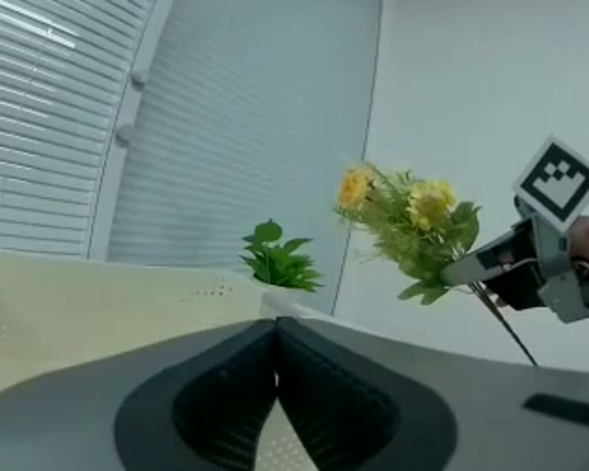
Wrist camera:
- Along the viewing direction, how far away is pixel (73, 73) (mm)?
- 329 millimetres
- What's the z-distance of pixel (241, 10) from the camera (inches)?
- 22.1 inches
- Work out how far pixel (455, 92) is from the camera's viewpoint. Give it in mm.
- 1225 millimetres
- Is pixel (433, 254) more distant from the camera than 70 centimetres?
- No
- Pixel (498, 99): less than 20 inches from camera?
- No
